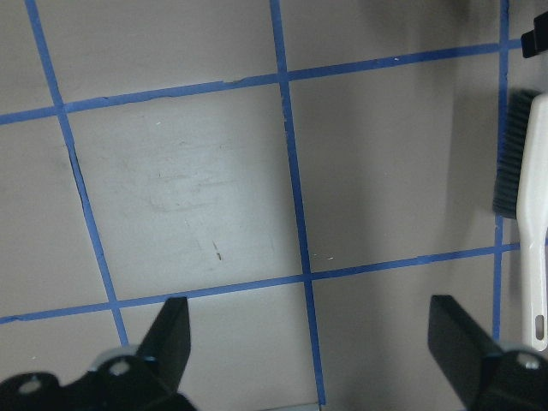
Measure pixel (348, 323) to pixel (78, 101), straight line.
(A) 116.7 cm (B) 69.0 cm (C) 40.8 cm (D) 24.1 cm
Answer: C
Out of pixel (437, 269) and pixel (155, 336), which is closer in?
(A) pixel (155, 336) (B) pixel (437, 269)
Answer: A
Compared to pixel (78, 101), how much farther from the lens is pixel (348, 323)?
(A) 9.2 cm (B) 4.4 cm
Answer: A
